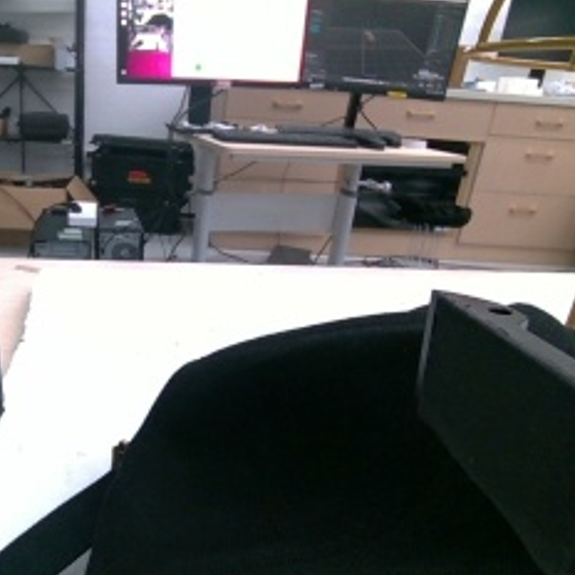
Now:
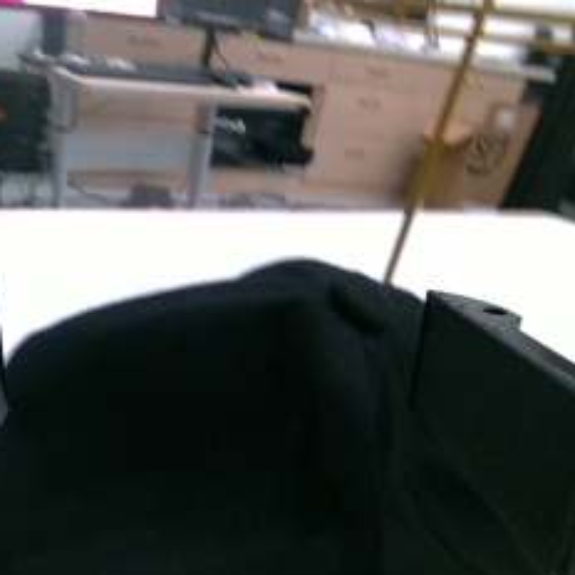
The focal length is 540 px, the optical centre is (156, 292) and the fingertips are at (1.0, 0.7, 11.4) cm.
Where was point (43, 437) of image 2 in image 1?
[200, 457]
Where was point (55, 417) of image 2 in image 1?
[212, 439]
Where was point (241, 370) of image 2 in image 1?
[401, 402]
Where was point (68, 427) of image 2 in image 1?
[223, 449]
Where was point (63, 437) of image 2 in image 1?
[218, 458]
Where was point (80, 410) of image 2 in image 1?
[236, 433]
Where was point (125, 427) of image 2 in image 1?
[279, 452]
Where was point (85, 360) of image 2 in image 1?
[241, 385]
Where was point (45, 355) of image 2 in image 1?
[201, 380]
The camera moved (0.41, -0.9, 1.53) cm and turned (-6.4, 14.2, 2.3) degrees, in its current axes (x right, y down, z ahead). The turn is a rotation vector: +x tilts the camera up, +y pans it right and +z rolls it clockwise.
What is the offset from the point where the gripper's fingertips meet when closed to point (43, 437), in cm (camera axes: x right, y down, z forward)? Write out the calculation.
Match in image 1: (200, 457)
Lens distortion: small
With the camera's turn undone = (200, 457) rotated by (6.4, -14.2, -2.3) degrees = (71, 395)
Disparity in y = 395 − 437 = -42 px
Pixels from centre = 395 − 292 = 103 px
Depth = (focal length × move down − pixels from centre × move ahead) / disparity = (540 × (-0.9) − 103 × 1.53) / (-42) = (-486 − 157.59) / (-42) = -643.59 / (-42) = 15.3 cm
Right of the camera = (x − centre x) × depth / focal length = (43 − 156) × 15.3 / 540 = -3.2 cm
Down from the camera = (y − centre y) × depth / focal length = (437 − 292) × 15.3 / 540 = 4.1 cm
From the fingertips = (right, down, depth) − fingertips = (-3.2, 4.1, 15.3) − (1.0, 0.7, 11.4) = (-4.2, 3.4, 3.9) cm
If I closed now, would that point be between the fingertips? no
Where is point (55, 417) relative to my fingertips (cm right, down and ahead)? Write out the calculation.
Match in image 1: (212, 439)
Lens distortion: small
With the camera's turn undone = (212, 439) rotated by (6.4, -14.2, -2.3) degrees = (82, 376)
Disparity in y = 376 − 417 = -41 px
Pixels from centre = 376 − 292 = 84 px
Depth = (focal length × move down − pixels from centre × move ahead) / disparity = (540 × (-0.9) − 84 × 1.53) / (-41) = (-486 − 128.52) / (-41) = -614.52 / (-41) = 15.0 cm
Right of the camera = (x − centre x) × depth / focal length = (55 − 156) × 15.0 / 540 = -2.8 cm
Down from the camera = (y − centre y) × depth / focal length = (417 − 292) × 15.0 / 540 = 3.5 cm
From the fingertips = (right, down, depth) − fingertips = (-2.8, 3.5, 15.0) − (1.0, 0.7, 11.4) = (-3.8, 2.8, 3.6) cm
If I closed now, would that point be between the fingertips? no
